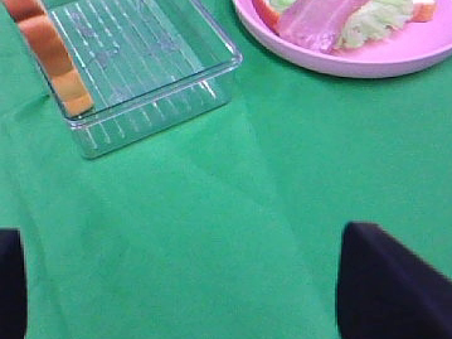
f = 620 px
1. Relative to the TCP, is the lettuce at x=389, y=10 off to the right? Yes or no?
yes
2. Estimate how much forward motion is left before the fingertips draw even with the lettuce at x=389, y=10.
0.384 meters
